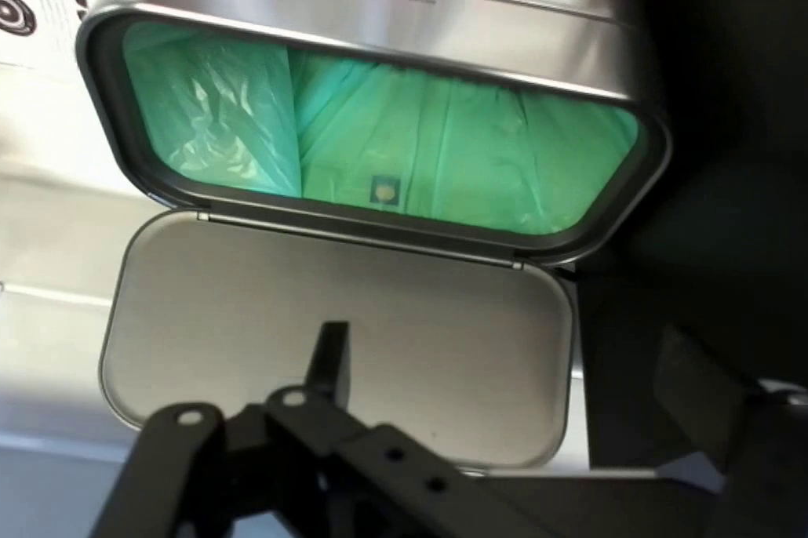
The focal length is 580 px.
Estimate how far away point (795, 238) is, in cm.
18.7
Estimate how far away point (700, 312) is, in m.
0.230
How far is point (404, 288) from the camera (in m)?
0.295
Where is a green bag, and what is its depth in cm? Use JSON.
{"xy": [467, 150], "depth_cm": 33.1}
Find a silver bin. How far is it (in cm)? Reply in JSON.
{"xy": [452, 30], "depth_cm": 21.6}
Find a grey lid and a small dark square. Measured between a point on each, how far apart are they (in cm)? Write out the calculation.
Grey lid: pixel (438, 328), depth ≈ 29.1 cm
Small dark square: pixel (385, 189), depth ≈ 31.2 cm
Gap in the image plane ≈ 7.9 cm
Depth gap = 31.2 − 29.1 = 2.1 cm
Total distance = √(gap in the image plane² + depth gap²) = √(7.9² + 2.1²) = 8.2 cm
